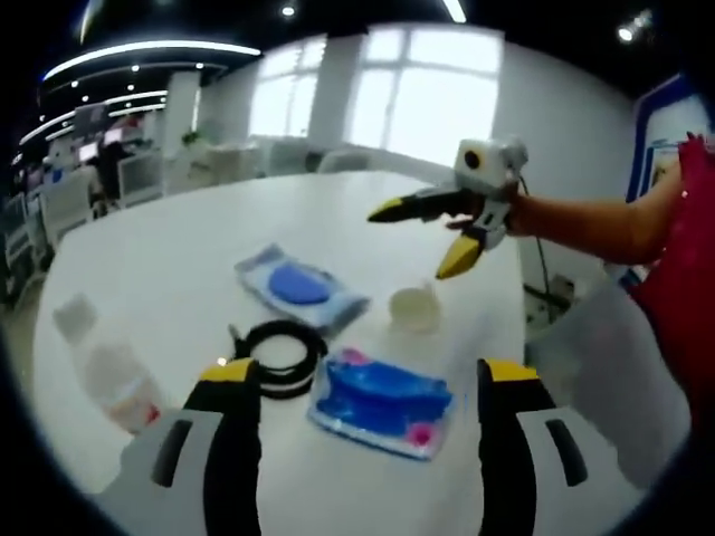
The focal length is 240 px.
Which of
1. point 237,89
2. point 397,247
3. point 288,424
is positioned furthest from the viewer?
point 237,89

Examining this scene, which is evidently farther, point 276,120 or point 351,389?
point 276,120

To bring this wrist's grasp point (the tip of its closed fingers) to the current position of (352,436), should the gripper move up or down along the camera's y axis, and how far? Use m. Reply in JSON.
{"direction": "down", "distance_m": 0.114}

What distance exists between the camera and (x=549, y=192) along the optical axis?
169.2 centimetres

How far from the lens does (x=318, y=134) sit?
2.892 meters

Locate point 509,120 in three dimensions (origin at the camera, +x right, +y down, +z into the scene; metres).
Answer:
(1.380, -1.380, 1.671)

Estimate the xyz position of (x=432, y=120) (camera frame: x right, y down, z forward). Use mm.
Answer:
(699, -1518, 2122)

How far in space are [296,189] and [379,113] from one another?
209.5cm

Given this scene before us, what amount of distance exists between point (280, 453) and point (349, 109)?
3188 mm

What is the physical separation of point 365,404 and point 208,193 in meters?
0.933

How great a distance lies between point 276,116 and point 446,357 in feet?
13.609

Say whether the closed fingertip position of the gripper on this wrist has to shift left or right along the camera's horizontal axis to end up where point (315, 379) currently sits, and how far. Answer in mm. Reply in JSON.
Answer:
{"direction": "left", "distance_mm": 47}

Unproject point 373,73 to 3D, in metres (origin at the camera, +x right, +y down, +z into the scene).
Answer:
(0.081, -2.306, 2.202)

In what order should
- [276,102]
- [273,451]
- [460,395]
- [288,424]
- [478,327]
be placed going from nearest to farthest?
[273,451]
[288,424]
[460,395]
[478,327]
[276,102]

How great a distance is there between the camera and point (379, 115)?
2402mm

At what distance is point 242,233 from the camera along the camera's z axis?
0.505 metres

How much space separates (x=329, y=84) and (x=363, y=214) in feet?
9.590

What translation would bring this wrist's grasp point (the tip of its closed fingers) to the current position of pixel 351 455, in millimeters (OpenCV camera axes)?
(-12, 127, 41)

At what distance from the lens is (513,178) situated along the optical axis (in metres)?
0.222

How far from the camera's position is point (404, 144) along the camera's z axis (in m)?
2.390

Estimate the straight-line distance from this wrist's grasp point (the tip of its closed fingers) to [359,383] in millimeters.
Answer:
106

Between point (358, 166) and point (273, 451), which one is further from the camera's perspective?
point (358, 166)

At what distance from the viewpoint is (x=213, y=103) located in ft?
11.769

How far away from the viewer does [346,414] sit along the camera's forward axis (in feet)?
0.641

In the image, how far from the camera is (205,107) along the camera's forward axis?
365.1 centimetres

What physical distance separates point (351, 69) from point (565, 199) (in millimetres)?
2903

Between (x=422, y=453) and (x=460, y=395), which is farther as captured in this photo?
(x=460, y=395)
